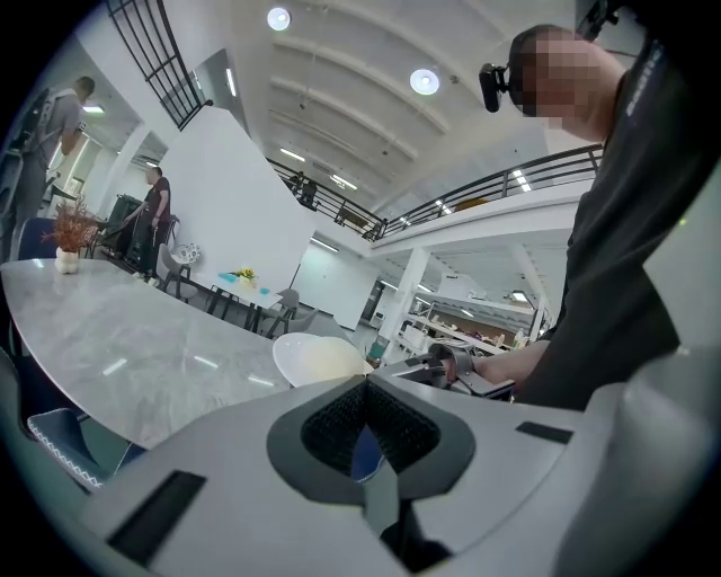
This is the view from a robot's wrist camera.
Prompt: Is the camera closer to the surface at (x=337, y=157) than to the surface at (x=255, y=204)?
Response: No

Prompt: Is it the surface at (x=497, y=249) or the surface at (x=435, y=150) that's farther from the camera?
Response: The surface at (x=435, y=150)

Prompt: what depth is the surface at (x=312, y=300) at
[m]
Response: 5.4 meters

